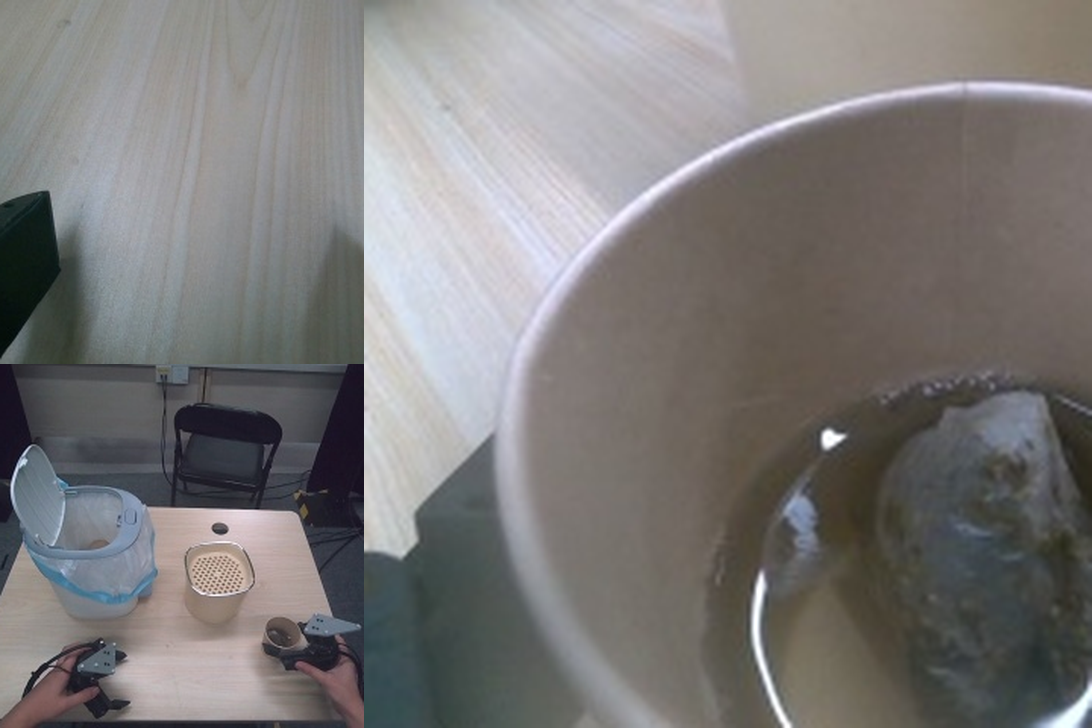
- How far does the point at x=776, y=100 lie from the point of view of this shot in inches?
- 8.2 in
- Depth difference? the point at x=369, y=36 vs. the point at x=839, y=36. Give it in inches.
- 5.7 in
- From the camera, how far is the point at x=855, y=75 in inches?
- 7.1 in
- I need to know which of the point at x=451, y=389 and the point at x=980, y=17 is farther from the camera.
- The point at x=451, y=389
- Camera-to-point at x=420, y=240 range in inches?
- 9.0 in
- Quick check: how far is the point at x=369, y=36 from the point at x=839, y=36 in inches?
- 8.4 in
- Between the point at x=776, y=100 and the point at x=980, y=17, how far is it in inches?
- 2.5 in
